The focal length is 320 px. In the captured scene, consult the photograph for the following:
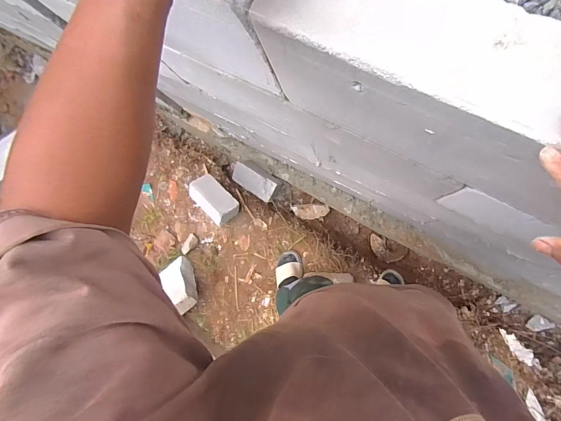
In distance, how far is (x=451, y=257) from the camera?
117.3cm

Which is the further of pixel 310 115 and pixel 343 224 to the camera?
pixel 343 224

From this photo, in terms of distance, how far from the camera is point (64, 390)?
15.3 cm

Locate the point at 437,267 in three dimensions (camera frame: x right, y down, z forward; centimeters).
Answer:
(67.6, 24.4, 133.1)

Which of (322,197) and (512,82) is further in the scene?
(322,197)

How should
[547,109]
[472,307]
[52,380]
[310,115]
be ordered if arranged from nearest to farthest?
[52,380], [547,109], [310,115], [472,307]

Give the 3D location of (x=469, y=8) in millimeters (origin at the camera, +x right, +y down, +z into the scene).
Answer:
(165, -176, 267)

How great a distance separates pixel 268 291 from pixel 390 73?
1.172 metres

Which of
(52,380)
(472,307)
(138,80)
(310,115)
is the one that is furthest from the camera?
(472,307)

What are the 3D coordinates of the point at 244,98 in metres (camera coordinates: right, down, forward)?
(-0.065, -0.211, 0.617)

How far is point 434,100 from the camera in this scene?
273 millimetres

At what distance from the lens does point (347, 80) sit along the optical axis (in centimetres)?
32.6

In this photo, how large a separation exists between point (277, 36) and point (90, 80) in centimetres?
18.5

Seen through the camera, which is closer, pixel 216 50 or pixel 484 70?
pixel 484 70

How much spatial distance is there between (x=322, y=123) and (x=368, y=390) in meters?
0.388

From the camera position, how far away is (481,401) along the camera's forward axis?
0.820 feet

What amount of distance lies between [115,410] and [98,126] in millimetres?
149

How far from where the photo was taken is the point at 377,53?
11.08 inches

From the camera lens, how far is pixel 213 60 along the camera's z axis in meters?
0.502

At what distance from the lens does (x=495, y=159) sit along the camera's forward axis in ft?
1.033

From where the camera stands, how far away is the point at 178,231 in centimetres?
147.8

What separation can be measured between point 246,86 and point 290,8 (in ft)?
0.829

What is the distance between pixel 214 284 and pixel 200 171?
49.4cm
